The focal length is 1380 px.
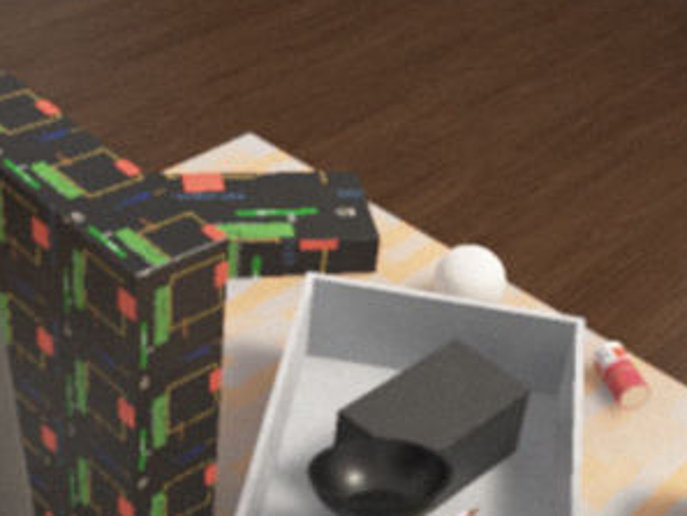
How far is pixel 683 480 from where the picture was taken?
96.1 cm

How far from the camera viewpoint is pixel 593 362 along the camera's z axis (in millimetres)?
1043

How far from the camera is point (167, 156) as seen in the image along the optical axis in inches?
116.83

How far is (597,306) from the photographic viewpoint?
2689 mm

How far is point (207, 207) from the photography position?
111.4 centimetres

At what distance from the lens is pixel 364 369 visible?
1.02 m
